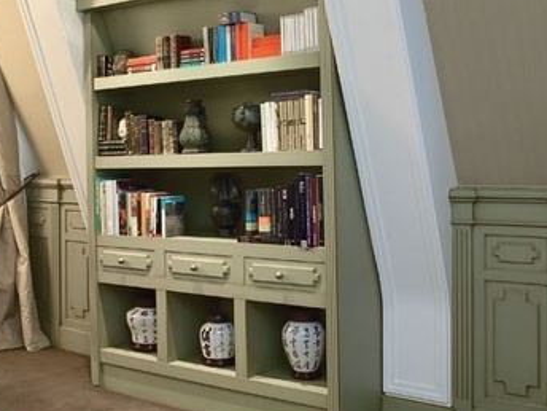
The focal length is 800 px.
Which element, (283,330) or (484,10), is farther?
(283,330)

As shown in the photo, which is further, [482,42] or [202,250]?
[202,250]

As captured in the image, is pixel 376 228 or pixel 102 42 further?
pixel 102 42

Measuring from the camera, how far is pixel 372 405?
3.57 meters

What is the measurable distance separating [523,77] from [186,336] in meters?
1.97

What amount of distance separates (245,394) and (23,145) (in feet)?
8.17

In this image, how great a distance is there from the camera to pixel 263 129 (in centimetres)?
349

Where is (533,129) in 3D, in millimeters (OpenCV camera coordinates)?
(995, -292, 3133)

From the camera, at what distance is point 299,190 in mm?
3382

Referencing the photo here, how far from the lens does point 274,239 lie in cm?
348

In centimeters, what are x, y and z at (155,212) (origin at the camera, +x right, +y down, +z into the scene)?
(-58, 3, 388)

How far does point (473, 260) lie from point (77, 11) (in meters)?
2.31

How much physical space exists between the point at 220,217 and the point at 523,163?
4.51 feet

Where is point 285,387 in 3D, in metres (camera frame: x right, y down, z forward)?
(0.05, 0.77, 3.47)

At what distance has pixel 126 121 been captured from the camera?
13.1ft

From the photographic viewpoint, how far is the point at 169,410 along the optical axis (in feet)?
12.5

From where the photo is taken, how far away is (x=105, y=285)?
13.5ft

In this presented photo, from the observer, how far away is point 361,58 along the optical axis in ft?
10.3

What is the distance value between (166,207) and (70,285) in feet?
4.81

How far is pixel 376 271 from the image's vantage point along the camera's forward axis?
11.8 feet

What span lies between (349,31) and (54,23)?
1695 mm
